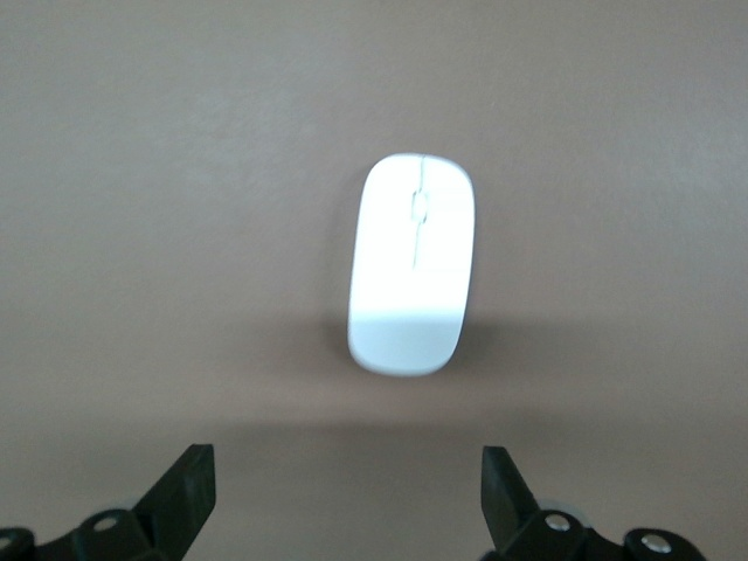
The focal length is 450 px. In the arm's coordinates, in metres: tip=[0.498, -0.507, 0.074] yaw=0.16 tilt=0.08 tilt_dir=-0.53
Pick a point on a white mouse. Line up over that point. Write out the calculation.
White mouse: pixel (416, 215)
Going straight down, the gripper lands at: (349, 379)
Gap right in the picture ≈ 0.035 m
Gap up in the picture ≈ 0.087 m
Picture right, in the arm's axes = (cos(yaw), sin(yaw)) = (cos(0.16), sin(0.16)) = (0.987, 0.159)
Picture up, in the arm's axes = (-sin(yaw), cos(yaw)) = (-0.159, 0.987)
Move = gap right × picture right + gap up × picture up = 0.035 × (0.987, 0.159) + 0.087 × (-0.159, 0.987) = (0.021, 0.091) m
Target = tip + move = (0.498, -0.507) + (0.021, 0.091) = (0.519, -0.416) m
Length of the move = √(0.021² + 0.091²) = 0.093 m
Lined up before the move (within 0.02 m)? 0.093 ≥ 0.02, so no
